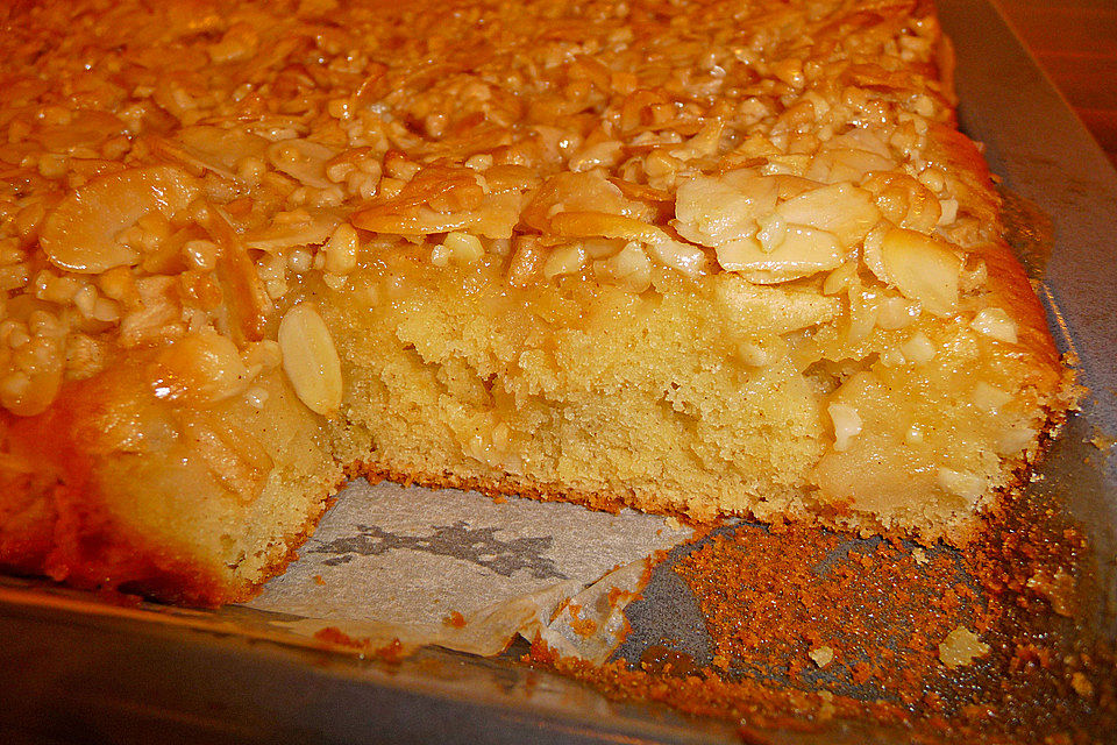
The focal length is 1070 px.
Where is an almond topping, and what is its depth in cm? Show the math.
Location: (311, 359)
Endpoints: (296, 305), (327, 416)
Size in pixels = √((327 - 296)² + (416 - 305)²) = 115 px
True size ≈ 1.7 cm
Depth = focal length · true size / size in pixels = 1070 · 1.7 / 115 = 15.8 cm
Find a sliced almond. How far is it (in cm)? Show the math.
Location: (111, 217)
Endpoints: (47, 255), (185, 172)
Size in pixels = √((185 - 47)² + (255 - 172)²) = 161 px
True size ≈ 2.3 cm
Depth = focal length · true size / size in pixels = 1070 · 2.3 / 161 = 15.3 cm
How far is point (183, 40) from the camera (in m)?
0.201
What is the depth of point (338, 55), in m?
0.194
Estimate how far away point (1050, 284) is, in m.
0.156
